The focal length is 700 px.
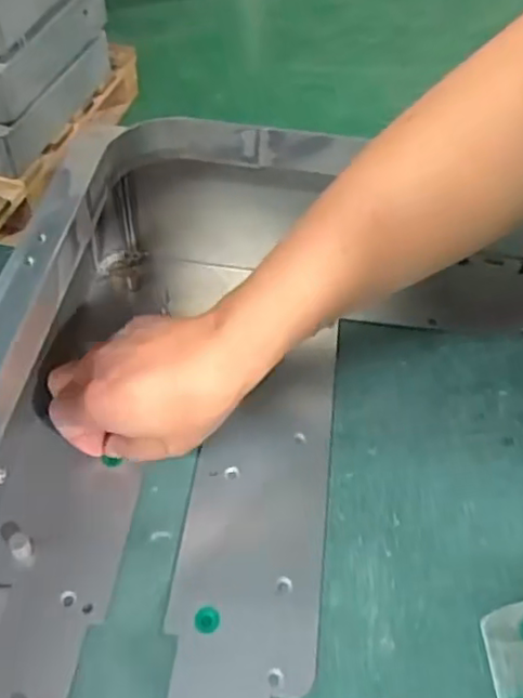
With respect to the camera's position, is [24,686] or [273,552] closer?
[24,686]

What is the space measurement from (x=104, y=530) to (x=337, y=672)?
0.131 m

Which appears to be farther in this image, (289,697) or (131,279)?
(131,279)

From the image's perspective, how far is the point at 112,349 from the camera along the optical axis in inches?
13.73

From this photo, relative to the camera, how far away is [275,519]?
37.4 cm

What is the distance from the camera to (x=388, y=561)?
36.5cm

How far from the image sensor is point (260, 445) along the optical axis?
0.397 meters

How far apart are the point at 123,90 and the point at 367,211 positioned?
5.360 ft

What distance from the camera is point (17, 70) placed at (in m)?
1.257

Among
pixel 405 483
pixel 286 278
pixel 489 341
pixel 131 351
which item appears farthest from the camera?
pixel 489 341

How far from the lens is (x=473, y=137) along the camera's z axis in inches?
10.55

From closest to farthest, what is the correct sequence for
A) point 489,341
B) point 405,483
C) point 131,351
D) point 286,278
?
point 286,278, point 131,351, point 405,483, point 489,341

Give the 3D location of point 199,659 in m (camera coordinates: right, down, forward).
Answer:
(-0.027, 0.138, 0.332)

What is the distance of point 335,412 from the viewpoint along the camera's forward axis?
1.346 feet

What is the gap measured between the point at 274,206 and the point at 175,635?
0.250 m

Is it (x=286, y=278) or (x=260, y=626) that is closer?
(x=286, y=278)

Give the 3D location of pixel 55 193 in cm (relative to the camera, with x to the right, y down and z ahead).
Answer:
(-10.7, -8.2, 35.7)

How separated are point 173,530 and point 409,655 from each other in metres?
0.127

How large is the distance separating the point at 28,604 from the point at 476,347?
0.293 m

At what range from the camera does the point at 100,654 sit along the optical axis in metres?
0.333

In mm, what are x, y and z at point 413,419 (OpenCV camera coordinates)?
(90, 40, 417)

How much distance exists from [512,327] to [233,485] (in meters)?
0.226

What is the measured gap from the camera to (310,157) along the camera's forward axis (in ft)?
1.219
